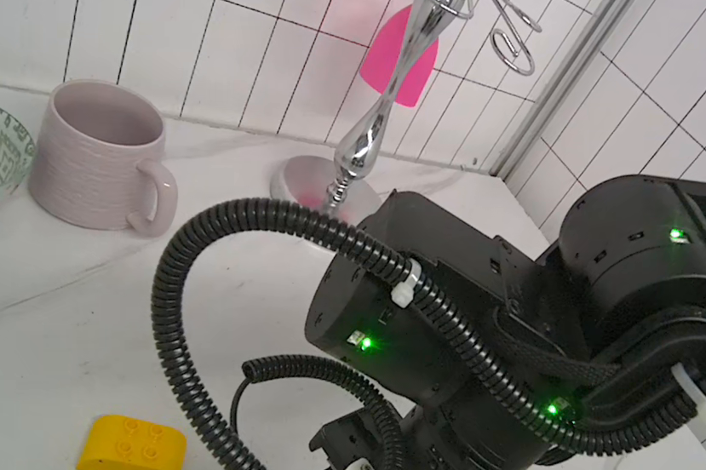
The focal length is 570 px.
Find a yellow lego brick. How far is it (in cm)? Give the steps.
Position in the image: (134, 449)
Edge pixels: (86, 440), (183, 459)
Span in the image = √((183 − 86)² + (459 − 440)²) = 99 px
Real span ≈ 6.1 cm
Distance from the camera = focal length × real span ÷ span in the image = 570 × 6.1 ÷ 99 = 35.1 cm
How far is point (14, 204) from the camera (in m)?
0.48
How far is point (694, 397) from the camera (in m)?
0.20
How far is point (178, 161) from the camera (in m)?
0.63
